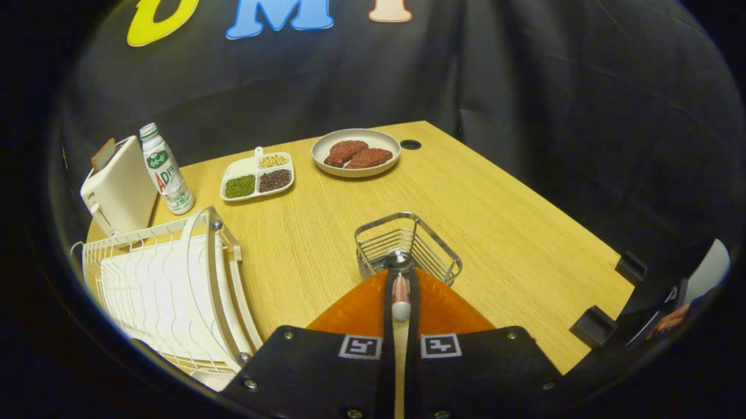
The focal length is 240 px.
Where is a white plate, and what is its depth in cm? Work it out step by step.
Position in the image: (374, 138)
Opposite edges: (311, 153), (401, 153)
Apparent span = 401 - 311 = 90 px
True span ≈ 20.0 cm
Distance from the camera = focal length · true span / apparent span = 240 · 20.0 / 90 = 53.3 cm
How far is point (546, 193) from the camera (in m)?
0.792
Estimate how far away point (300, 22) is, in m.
0.522
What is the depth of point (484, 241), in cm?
31.5
